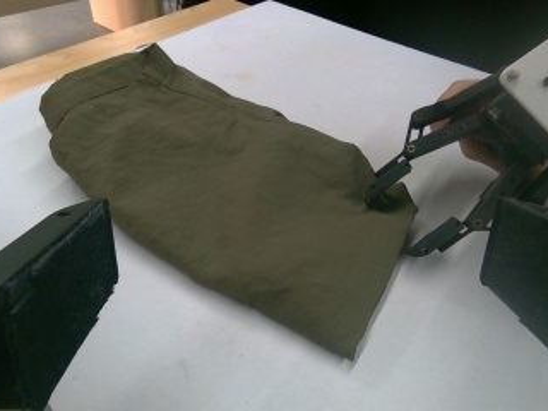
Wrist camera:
What's the distance to the fabric from the camera position (cm)?

The fabric has a depth from the camera of 26.1 cm.

Could you tell me how long the fabric is in the real world (cm)?

The overall length of the fabric works out to 28.2 cm.

